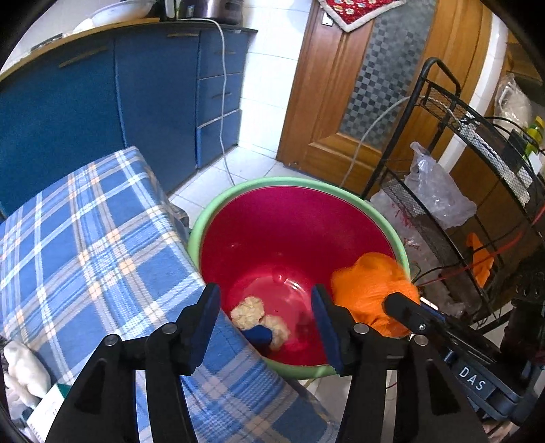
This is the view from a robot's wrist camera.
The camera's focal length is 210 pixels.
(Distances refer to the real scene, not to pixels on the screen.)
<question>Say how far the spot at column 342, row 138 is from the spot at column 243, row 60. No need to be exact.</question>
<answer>Around 27 in.</answer>
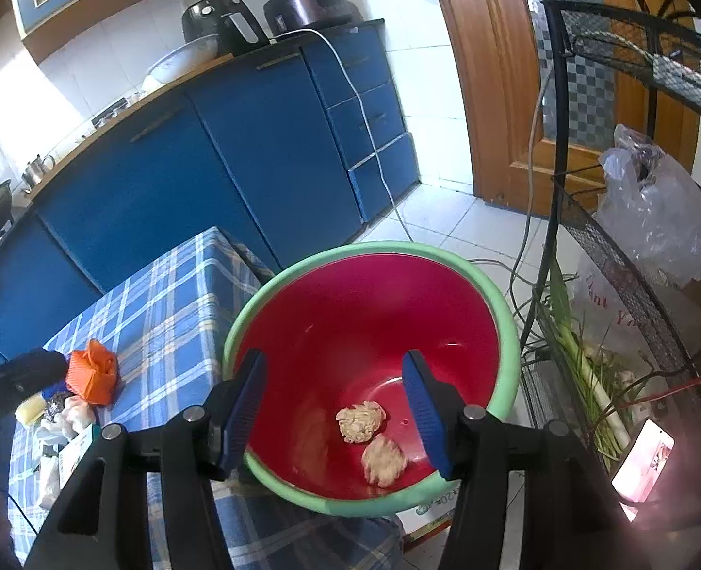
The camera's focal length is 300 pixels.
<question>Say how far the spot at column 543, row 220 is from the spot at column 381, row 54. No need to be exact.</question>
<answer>Around 35 in.</answer>
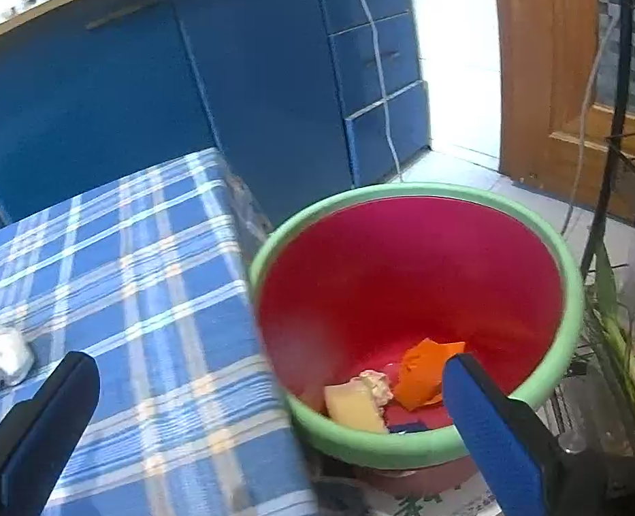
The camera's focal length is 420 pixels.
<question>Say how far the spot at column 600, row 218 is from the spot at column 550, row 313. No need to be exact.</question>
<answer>Around 10 in.</answer>
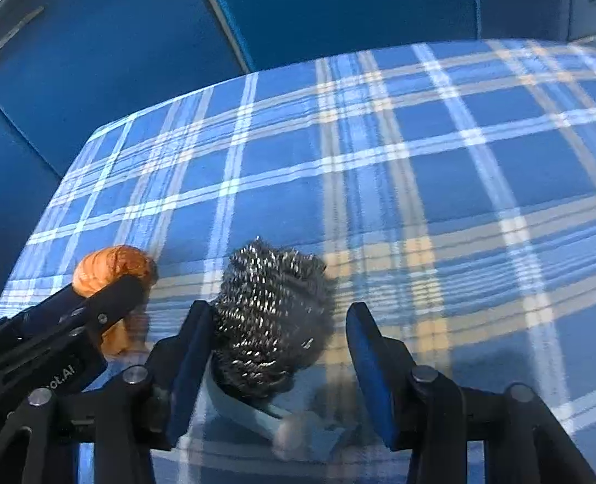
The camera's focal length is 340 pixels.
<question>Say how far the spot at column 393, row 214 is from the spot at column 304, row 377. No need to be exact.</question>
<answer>Around 3 in.</answer>
